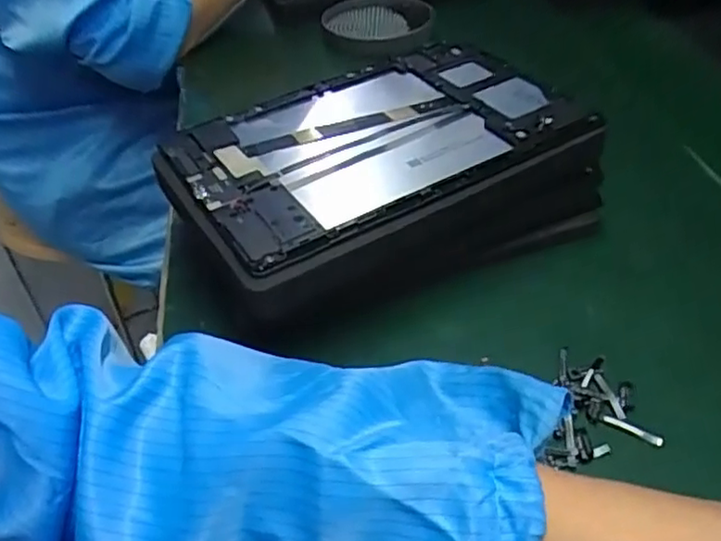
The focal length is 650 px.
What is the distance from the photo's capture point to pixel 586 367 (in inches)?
13.56

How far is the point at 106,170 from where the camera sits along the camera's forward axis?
818mm

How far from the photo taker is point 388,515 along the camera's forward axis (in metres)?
0.219

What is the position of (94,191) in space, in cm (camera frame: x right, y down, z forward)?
(-32.7, -9.7, 80.3)

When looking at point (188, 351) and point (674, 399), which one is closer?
point (188, 351)

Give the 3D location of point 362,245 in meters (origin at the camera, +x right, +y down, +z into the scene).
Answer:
(0.001, -0.013, 0.340)

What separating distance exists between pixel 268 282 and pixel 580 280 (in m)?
0.200

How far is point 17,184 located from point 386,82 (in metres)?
0.541

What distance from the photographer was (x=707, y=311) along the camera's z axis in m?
0.406

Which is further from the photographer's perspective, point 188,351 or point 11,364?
point 188,351

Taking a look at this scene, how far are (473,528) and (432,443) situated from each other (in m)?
0.032

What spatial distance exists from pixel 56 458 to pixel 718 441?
0.313m

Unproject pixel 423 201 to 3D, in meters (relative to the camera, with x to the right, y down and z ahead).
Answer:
(0.035, -0.038, 0.357)

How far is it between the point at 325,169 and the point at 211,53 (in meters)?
0.395

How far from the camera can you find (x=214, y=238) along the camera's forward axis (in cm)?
34.9

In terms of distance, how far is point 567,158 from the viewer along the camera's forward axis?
1.306ft

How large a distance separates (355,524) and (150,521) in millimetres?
81

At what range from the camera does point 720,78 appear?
3.363 feet

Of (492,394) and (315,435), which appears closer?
(315,435)

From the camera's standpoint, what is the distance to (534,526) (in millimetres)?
209

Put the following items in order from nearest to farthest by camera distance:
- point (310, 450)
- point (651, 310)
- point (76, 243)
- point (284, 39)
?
point (310, 450) < point (651, 310) < point (284, 39) < point (76, 243)

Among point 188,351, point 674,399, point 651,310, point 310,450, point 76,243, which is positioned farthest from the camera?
point 76,243

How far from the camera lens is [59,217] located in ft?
2.613
